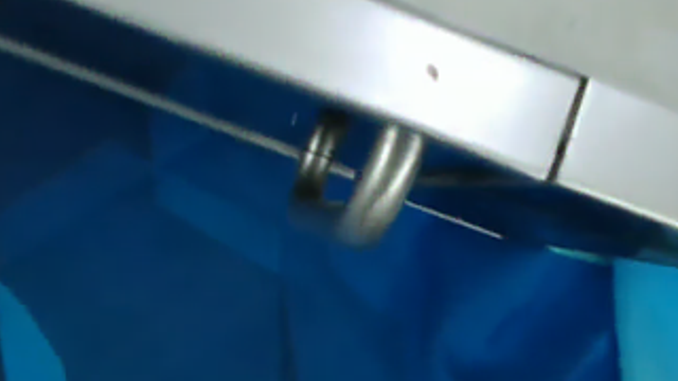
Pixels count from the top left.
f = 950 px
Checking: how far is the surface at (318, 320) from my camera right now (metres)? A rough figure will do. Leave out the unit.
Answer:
0.48
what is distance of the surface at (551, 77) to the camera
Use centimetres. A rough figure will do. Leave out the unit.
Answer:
22
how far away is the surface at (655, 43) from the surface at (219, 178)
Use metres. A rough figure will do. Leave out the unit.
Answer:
0.28
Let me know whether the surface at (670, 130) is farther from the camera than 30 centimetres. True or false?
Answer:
False
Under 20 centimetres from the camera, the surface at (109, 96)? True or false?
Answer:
False
